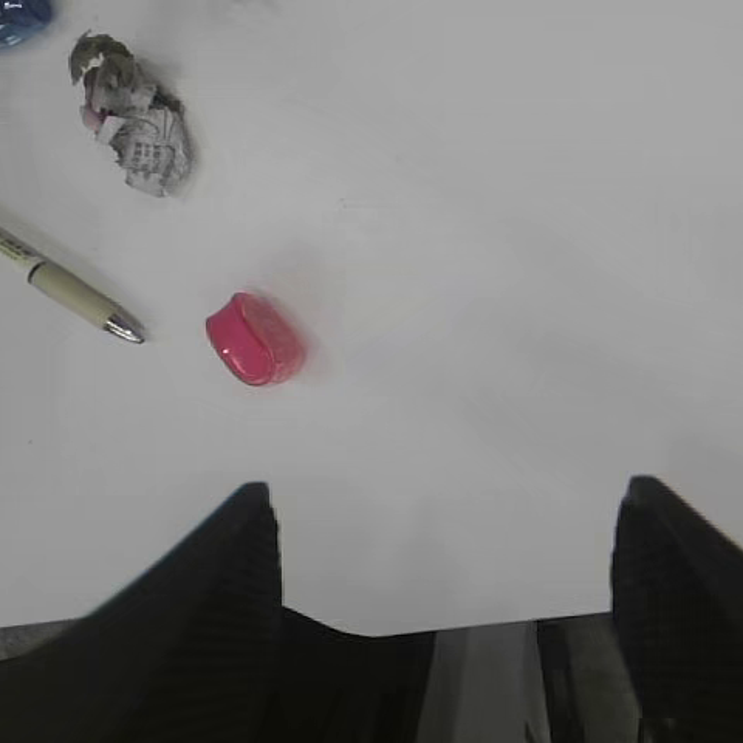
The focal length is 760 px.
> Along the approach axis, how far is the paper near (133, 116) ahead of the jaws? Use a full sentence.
Counting only the direction the gripper points, the paper near (133, 116) is ahead of the jaw tips by 22.7 cm.
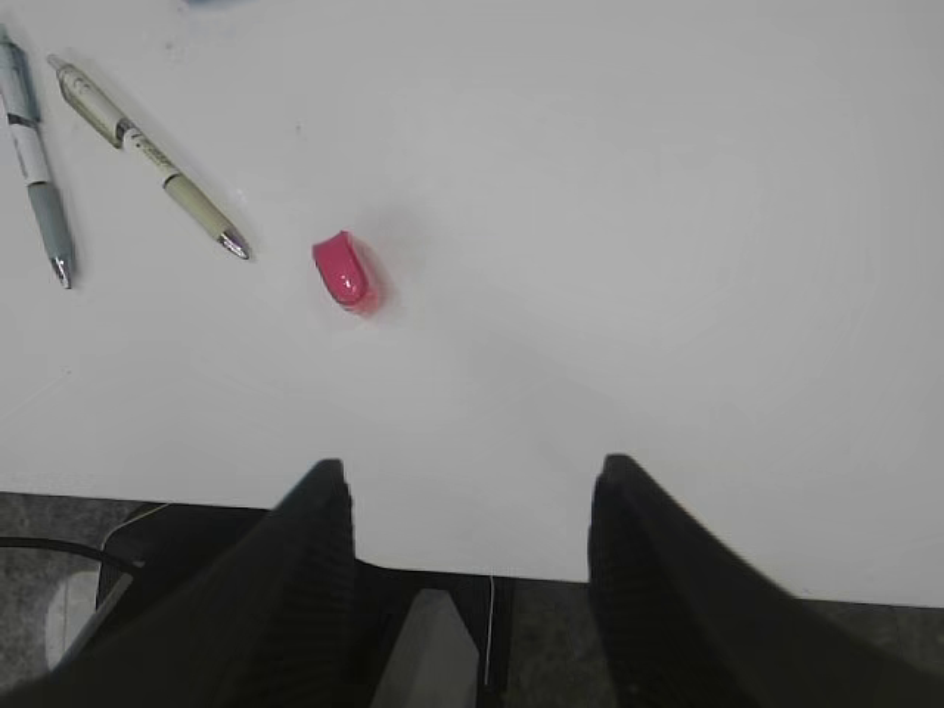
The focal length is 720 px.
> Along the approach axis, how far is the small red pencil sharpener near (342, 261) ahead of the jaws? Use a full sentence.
Counting only the direction the gripper points, the small red pencil sharpener near (342, 261) is ahead of the jaw tips by 21.6 cm.
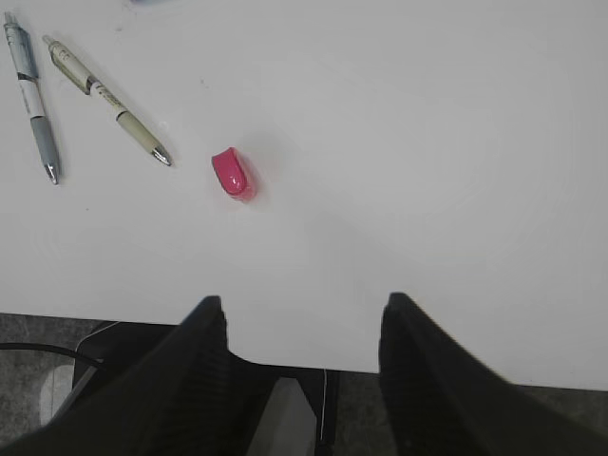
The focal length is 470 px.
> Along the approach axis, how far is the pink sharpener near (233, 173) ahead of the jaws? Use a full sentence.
Counting only the direction the gripper points, the pink sharpener near (233, 173) is ahead of the jaw tips by 21.4 cm.
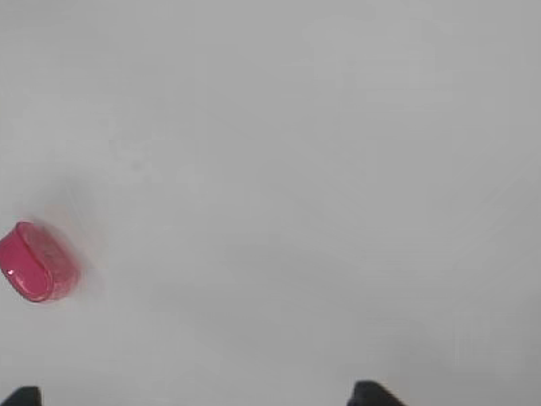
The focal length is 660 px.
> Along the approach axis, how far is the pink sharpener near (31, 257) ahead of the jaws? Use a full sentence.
Counting only the direction the gripper points, the pink sharpener near (31, 257) is ahead of the jaw tips by 17.5 cm.
